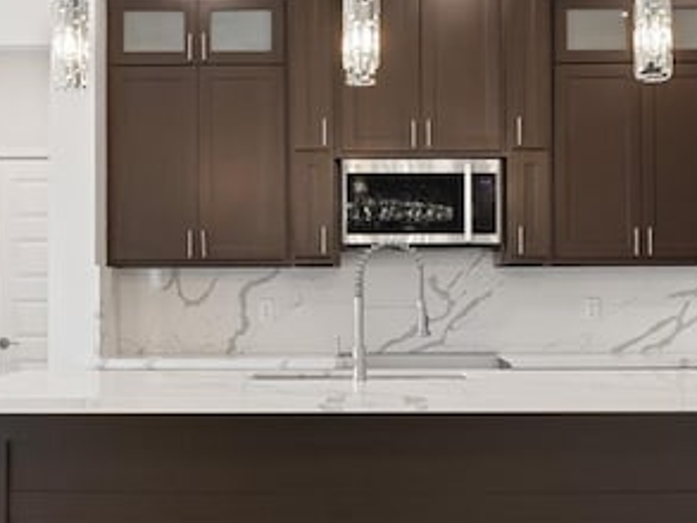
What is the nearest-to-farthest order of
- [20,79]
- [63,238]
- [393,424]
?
[393,424], [63,238], [20,79]

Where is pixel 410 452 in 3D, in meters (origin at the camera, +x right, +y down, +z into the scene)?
(0.18, 0.55, 3.52)

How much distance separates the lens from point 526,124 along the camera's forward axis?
576 cm

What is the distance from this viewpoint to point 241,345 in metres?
6.15

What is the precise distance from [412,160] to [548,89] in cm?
71

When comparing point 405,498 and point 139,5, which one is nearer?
point 405,498

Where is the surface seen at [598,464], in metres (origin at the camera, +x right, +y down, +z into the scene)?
(0.71, 0.58, 3.51)

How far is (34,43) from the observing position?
5.72 meters

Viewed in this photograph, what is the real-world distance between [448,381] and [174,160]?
8.07ft

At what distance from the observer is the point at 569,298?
615cm

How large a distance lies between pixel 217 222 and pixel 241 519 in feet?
8.24

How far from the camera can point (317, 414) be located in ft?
11.6

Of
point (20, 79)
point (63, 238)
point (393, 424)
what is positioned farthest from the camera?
point (20, 79)

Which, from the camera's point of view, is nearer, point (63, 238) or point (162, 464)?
point (162, 464)

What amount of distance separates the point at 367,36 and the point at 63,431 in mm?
1407

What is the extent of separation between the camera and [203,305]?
6.18 meters

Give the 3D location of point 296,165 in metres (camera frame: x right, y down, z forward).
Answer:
(-0.24, -0.45, 5.80)

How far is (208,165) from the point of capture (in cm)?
585

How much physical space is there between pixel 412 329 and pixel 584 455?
8.64 ft

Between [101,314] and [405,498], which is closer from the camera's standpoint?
[405,498]

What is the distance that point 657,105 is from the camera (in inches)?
229

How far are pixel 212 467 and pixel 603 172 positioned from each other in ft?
9.70

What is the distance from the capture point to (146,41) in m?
5.90
